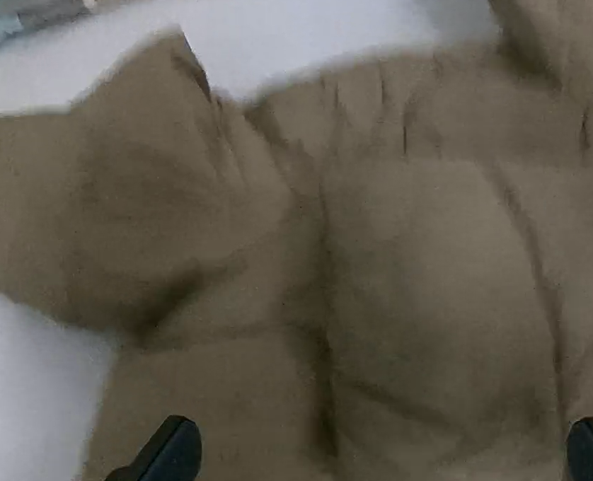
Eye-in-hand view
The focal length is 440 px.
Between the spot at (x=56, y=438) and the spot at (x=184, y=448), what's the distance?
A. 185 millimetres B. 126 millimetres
B
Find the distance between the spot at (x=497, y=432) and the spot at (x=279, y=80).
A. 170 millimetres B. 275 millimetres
B
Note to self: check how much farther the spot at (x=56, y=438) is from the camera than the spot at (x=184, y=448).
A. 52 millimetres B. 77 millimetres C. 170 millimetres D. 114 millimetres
B
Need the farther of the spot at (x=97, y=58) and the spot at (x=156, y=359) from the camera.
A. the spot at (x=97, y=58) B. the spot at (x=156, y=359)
A
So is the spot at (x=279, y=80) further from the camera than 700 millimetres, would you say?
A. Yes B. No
B
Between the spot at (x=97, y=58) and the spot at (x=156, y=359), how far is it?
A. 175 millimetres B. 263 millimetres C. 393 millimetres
C
